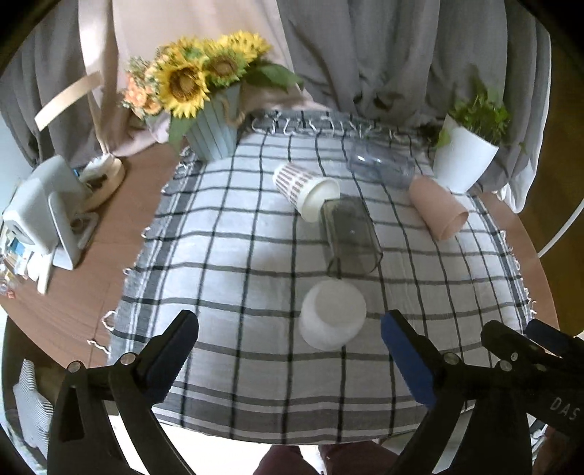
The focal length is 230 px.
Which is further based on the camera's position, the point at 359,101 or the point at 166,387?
the point at 359,101

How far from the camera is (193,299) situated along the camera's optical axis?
0.848ft

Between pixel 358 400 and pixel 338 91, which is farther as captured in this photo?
pixel 338 91

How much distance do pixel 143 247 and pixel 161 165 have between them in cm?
24.5

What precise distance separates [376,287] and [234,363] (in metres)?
0.196

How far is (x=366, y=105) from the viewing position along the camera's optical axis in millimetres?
440

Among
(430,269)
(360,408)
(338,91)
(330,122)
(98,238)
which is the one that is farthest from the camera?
(330,122)

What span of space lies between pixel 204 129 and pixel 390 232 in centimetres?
36.8

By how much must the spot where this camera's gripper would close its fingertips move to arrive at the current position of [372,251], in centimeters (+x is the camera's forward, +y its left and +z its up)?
(10.9, -9.3, 3.1)

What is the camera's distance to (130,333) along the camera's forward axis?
0.739 feet

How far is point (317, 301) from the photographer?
199mm

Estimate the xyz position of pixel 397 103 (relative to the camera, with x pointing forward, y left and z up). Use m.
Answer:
(0.393, -0.248, 0.330)

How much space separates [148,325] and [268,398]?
173 mm

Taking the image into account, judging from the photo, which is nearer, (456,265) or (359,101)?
(456,265)

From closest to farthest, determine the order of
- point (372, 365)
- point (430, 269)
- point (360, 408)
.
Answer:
point (360, 408) → point (372, 365) → point (430, 269)

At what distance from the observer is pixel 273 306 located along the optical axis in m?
0.258

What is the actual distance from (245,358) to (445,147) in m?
0.518

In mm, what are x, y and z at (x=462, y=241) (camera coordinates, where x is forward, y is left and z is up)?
(314, -310, 11)

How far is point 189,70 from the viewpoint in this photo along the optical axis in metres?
0.212

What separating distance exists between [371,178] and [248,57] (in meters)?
0.309

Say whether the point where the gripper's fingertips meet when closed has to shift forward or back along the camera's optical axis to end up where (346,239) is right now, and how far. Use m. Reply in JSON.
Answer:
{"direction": "forward", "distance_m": 0.118}

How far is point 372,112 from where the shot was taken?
45.8cm

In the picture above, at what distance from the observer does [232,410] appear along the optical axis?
0.186m

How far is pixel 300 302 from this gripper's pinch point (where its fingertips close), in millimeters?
134

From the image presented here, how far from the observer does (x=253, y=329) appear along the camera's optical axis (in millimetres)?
241

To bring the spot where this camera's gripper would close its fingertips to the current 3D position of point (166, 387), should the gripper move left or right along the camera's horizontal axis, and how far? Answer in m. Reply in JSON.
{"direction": "left", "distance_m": 0.048}

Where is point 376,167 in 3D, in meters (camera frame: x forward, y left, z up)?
(0.370, -0.159, 0.148)
